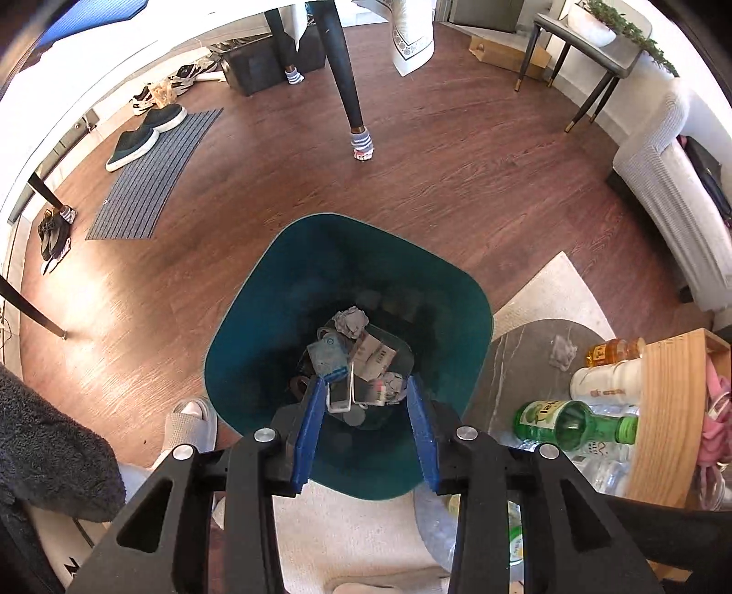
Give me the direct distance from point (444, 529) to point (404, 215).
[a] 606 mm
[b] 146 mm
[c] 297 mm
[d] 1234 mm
[a] 606 mm
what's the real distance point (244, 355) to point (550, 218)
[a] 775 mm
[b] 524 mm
[a] 775 mm
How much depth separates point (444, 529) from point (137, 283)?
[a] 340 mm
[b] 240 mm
[b] 240 mm
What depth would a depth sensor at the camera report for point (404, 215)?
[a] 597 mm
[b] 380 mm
[a] 597 mm
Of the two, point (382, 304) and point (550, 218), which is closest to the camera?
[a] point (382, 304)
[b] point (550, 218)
[a] point (382, 304)
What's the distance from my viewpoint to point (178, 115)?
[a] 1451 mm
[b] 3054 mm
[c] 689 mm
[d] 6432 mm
[c] 689 mm
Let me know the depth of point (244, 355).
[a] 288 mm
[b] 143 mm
[a] 288 mm
